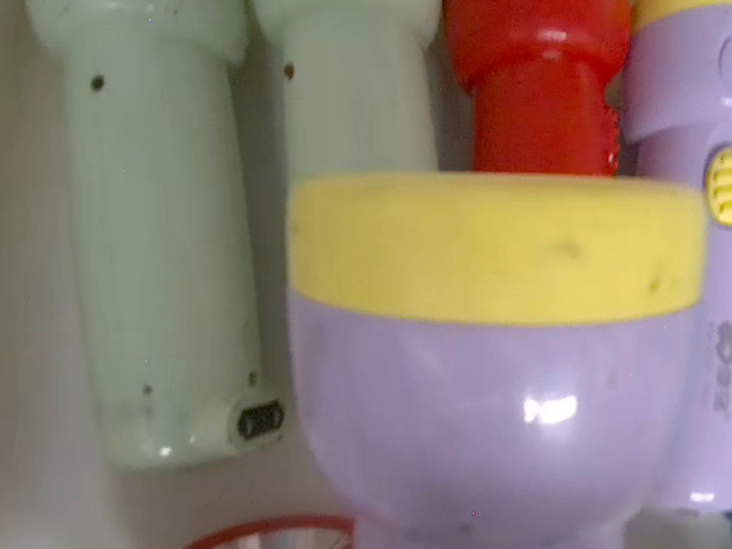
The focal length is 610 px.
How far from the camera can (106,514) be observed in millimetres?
169

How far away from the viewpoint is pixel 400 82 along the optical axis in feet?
0.490

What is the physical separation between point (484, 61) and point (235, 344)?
0.084m

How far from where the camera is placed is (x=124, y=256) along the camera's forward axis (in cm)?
14.4

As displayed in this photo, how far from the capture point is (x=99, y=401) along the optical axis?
145 mm

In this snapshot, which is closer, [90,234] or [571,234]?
[571,234]

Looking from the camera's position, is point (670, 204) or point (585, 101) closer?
point (670, 204)

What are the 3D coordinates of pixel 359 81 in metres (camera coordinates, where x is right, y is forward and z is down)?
(0.000, 0.147, -0.039)

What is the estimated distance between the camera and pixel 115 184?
146 mm

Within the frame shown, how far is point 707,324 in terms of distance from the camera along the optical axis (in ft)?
0.438

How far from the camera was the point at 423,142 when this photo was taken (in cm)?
15.1

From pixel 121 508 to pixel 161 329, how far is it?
0.189 ft

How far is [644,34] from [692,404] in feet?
0.279

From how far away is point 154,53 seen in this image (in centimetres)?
14.6

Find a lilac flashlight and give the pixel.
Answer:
(494, 422)

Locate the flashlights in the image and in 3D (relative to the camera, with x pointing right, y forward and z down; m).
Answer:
(139,215), at (-0.046, 0.144, -0.010)

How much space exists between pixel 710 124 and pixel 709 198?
0.056 ft

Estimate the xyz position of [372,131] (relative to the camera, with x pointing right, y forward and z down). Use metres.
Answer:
(0.003, 0.146, -0.029)
